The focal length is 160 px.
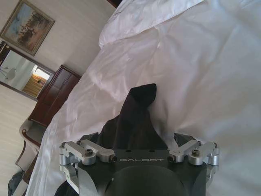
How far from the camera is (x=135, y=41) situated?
60.5 cm

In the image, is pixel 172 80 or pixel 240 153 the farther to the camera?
pixel 172 80

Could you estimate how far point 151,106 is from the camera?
0.288 metres

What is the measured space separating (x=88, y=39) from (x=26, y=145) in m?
2.558

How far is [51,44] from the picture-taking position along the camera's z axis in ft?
10.247

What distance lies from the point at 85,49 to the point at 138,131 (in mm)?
3404

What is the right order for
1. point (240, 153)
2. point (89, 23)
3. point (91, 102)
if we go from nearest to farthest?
point (240, 153) → point (91, 102) → point (89, 23)

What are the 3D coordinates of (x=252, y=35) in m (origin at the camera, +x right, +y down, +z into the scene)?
(0.157, -0.080, 0.202)

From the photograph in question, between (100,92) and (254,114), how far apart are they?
1.786 feet

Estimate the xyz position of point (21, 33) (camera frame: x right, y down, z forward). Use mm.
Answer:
(-1982, -1208, 2928)

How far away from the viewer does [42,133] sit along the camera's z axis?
3.027 metres

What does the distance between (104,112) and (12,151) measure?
3.854 metres

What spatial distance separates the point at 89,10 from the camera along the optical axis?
319.2 centimetres

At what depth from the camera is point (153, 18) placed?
1.685 ft

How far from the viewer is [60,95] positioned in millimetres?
2954

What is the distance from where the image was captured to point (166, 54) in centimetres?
33.6

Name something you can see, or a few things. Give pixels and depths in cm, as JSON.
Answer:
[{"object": "sleeve", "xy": [136, 112], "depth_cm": 26.8}]

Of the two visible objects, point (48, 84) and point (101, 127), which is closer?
point (101, 127)
